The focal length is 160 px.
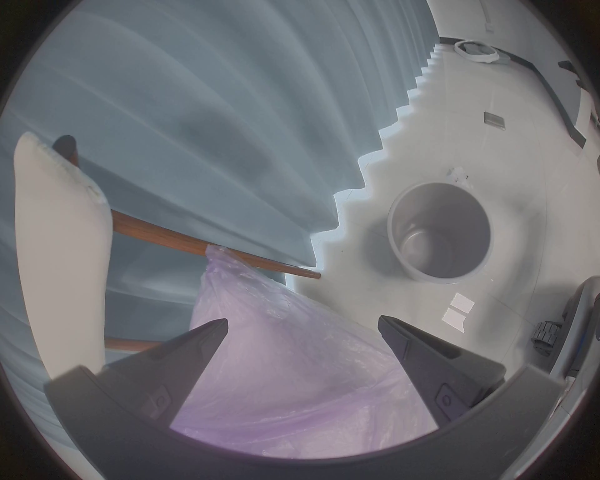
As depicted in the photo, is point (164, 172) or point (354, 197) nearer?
point (164, 172)

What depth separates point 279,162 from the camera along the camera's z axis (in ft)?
1.072

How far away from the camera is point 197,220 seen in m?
0.286

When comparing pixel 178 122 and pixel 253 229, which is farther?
pixel 253 229

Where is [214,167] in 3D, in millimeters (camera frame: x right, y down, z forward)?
(-187, -162, 315)

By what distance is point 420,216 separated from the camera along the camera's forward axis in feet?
1.307

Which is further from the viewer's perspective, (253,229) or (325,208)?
(325,208)

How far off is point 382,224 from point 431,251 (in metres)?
0.199

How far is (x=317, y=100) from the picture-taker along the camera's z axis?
1.027 ft

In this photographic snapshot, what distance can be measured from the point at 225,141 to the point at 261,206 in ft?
0.646

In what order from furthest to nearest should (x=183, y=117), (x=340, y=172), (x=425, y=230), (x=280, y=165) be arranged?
1. (x=340, y=172)
2. (x=425, y=230)
3. (x=280, y=165)
4. (x=183, y=117)

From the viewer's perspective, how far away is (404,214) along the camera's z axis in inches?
14.61

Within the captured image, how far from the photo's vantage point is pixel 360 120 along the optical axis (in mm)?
496

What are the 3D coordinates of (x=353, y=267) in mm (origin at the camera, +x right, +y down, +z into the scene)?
(197, 98, 574)

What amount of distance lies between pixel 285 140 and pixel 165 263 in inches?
16.37

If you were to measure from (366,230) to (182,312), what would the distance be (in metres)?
0.682

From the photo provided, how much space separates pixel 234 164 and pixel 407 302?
61.6 centimetres

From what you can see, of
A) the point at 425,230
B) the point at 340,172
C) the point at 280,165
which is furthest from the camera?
the point at 340,172

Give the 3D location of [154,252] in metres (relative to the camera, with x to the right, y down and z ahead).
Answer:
(-0.315, 0.025, 0.281)

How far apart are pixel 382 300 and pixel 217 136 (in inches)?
24.56

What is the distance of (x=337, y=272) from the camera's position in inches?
23.65

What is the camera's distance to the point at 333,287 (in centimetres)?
59.0

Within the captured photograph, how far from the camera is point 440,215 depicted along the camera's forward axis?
14.01 inches
